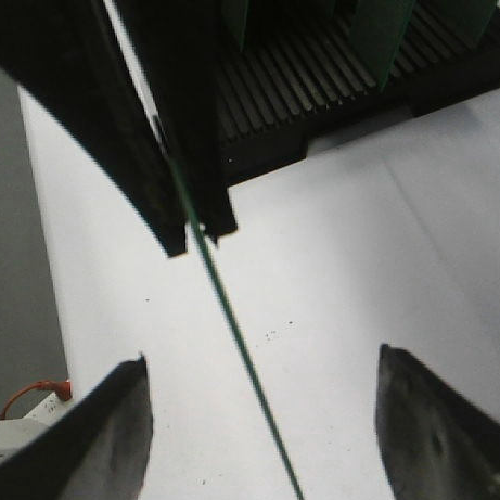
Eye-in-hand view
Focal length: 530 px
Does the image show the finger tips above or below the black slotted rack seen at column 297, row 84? below
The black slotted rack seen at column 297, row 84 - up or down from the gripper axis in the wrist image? up
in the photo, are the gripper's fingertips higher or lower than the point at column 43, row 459 higher
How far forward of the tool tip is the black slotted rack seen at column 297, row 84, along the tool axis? 29.8 centimeters
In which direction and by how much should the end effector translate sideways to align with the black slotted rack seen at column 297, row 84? right 2.7 centimeters
